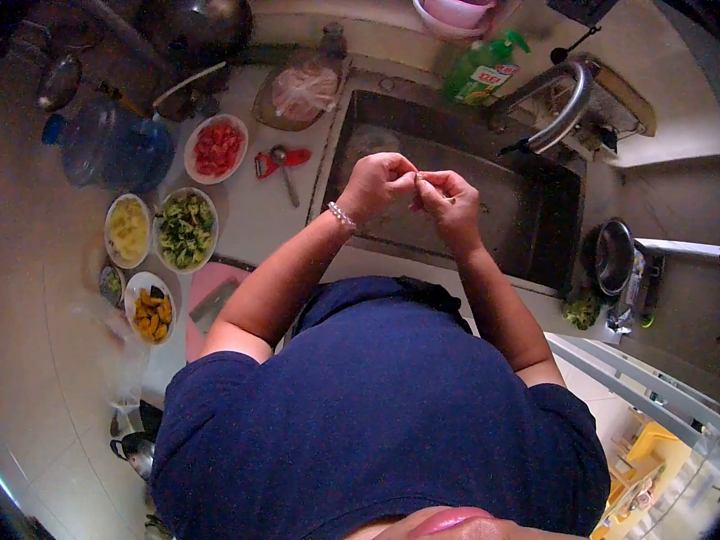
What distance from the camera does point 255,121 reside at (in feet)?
1.743

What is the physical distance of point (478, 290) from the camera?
0.337 meters

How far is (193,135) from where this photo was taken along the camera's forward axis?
0.535 m

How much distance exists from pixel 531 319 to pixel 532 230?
57.6cm

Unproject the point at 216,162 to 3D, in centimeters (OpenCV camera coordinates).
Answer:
(-33.1, -24.8, 55.0)

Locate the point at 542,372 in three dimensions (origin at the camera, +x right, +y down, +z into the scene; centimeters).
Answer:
(22.7, 12.7, 27.5)

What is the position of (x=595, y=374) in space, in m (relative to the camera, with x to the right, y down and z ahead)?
(1.017, 0.447, 0.817)

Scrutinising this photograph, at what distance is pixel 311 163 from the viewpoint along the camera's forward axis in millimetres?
573

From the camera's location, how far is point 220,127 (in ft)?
1.758

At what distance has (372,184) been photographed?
1.026ft

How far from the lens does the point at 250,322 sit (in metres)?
0.304

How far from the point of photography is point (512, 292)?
0.330 meters

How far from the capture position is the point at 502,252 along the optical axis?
2.718 ft

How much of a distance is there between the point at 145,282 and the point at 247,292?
49.4 cm
